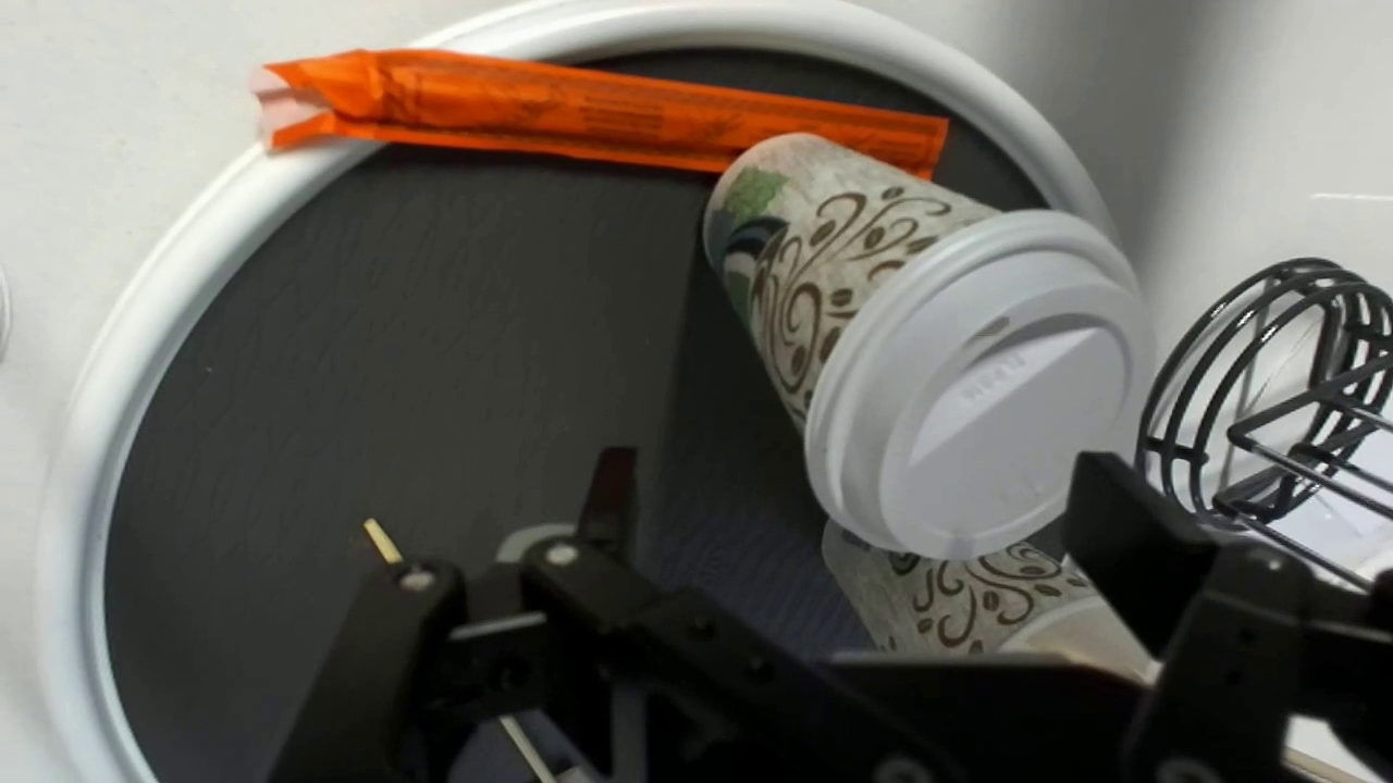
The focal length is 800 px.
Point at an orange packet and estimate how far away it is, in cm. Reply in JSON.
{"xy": [414, 96], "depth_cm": 21.4}
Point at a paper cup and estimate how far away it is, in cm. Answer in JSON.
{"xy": [945, 319], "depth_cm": 16.5}
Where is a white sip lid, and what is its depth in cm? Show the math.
Location: (984, 382)
Edges: (835, 519), (1126, 262)
Apparent size = √((1126 - 835)² + (519 - 262)²) = 388 px
Actual size ≈ 8.8 cm
Depth = focal length · actual size / apparent size = 800 · 8.8 / 388 = 18.1 cm
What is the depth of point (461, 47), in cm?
22.4
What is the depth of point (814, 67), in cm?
26.0
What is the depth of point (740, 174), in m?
0.253
